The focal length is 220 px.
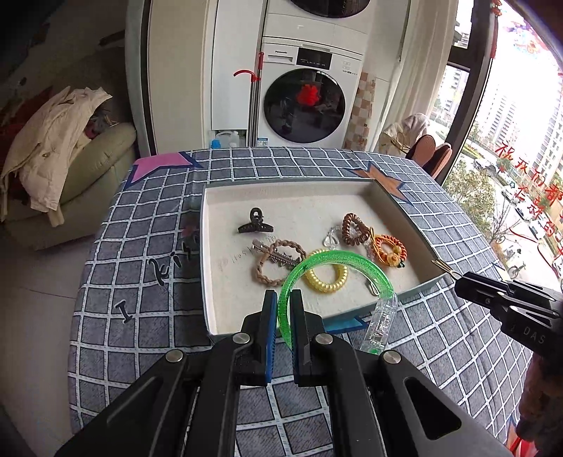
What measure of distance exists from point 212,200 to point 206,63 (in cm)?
86.4

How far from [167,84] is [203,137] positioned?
0.34 meters

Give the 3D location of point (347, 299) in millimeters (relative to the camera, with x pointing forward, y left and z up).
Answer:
(229, -70, -65)

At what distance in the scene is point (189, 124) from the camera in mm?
845

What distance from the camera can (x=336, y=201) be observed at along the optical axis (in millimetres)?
347

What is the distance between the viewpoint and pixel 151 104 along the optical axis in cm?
71.2

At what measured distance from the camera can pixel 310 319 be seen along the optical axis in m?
0.10

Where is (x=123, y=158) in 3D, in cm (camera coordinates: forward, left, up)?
(72.4, 71.8, 36.8)

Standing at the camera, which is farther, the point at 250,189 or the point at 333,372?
the point at 250,189

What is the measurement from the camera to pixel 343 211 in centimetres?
33.2

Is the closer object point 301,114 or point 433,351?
point 433,351

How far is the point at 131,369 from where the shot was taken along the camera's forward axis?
14.6cm

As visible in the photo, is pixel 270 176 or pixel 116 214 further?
pixel 270 176

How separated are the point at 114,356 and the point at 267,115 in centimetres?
129.4

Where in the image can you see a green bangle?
(331, 267)

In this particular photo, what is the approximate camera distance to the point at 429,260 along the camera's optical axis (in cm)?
25.7

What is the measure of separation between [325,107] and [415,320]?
1.28m

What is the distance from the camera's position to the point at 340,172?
425 mm
